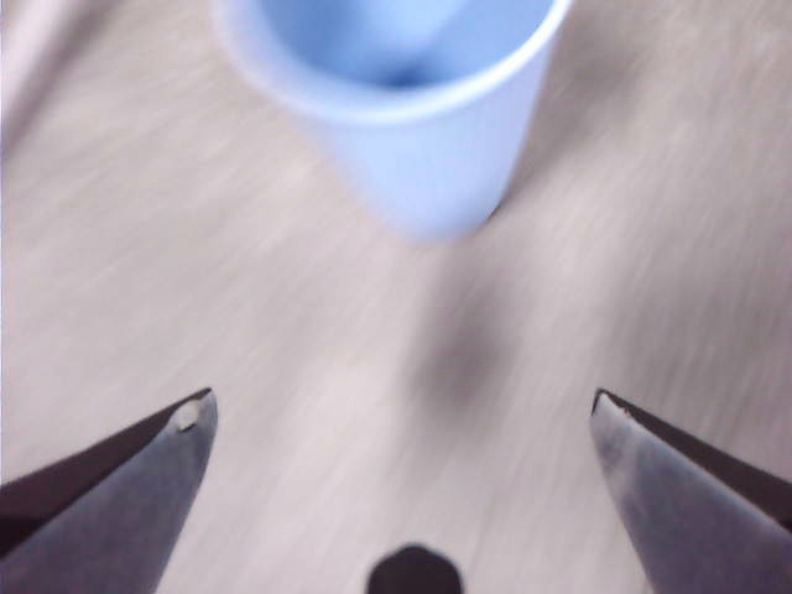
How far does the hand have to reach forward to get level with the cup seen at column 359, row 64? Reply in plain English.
Along where the gripper points, the separation between its tips and the cup seen at column 359, row 64 is 0.101 m.
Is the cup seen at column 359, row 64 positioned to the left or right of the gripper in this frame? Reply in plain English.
For alignment with the cup seen at column 359, row 64, the direction of travel is left.
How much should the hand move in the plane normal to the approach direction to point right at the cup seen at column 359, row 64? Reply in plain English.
To center the cup seen at column 359, row 64 on the tool axis, the gripper moves 0.016 m left and 0.077 m up.
